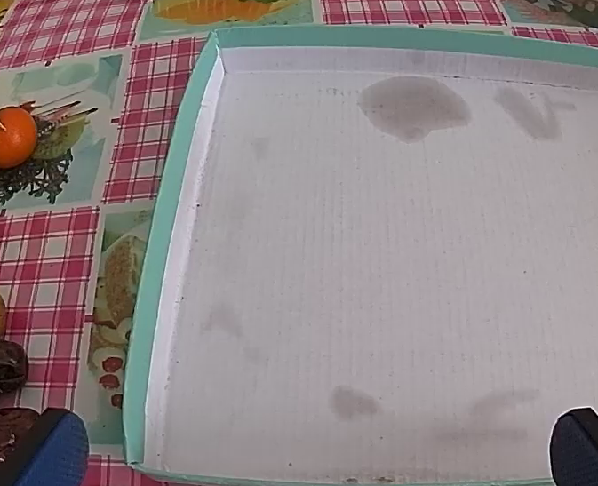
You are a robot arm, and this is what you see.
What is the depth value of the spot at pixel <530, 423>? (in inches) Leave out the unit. 7.8
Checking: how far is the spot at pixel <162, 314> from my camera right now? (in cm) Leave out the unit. 22.4
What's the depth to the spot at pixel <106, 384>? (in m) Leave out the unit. 0.218
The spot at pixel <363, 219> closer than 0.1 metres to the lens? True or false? false
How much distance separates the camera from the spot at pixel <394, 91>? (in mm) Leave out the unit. 296
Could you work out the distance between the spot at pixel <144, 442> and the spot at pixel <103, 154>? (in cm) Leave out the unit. 17.0
